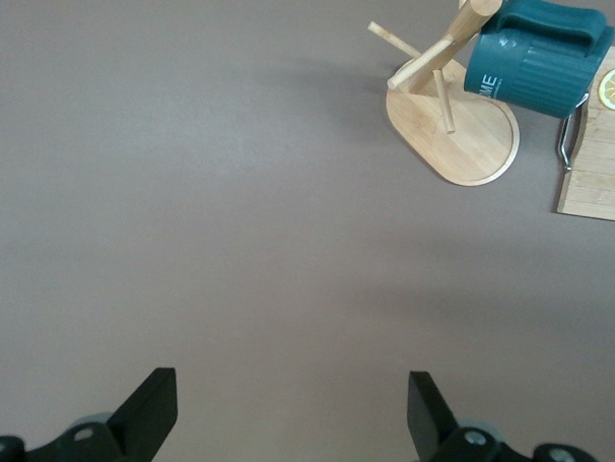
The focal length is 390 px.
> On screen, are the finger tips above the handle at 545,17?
Nope.
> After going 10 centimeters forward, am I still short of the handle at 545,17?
Yep.
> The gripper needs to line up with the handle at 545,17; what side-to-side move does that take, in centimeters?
Right 18.5 centimeters.
